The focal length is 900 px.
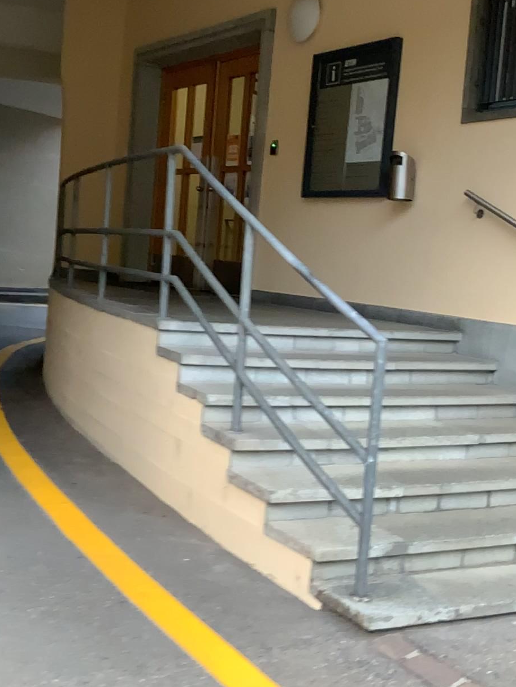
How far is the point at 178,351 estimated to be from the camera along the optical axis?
4866mm

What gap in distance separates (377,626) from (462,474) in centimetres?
136

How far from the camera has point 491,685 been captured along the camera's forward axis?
115 inches

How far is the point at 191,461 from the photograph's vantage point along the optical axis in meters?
4.26

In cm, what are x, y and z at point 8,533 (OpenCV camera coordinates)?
(-107, 81, 397)

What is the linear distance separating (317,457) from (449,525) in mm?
654

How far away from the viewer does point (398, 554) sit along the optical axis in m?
3.71

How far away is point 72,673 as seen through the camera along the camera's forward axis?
9.22 feet

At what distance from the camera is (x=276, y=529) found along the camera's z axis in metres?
3.72

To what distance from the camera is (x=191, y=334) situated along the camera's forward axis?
4898mm

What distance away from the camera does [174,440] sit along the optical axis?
4377 millimetres

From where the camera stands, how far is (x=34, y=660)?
113 inches

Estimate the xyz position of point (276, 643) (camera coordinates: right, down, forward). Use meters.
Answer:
(0.06, 1.03, 3.14)

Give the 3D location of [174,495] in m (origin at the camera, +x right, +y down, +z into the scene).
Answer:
(-0.40, 0.72, 4.36)
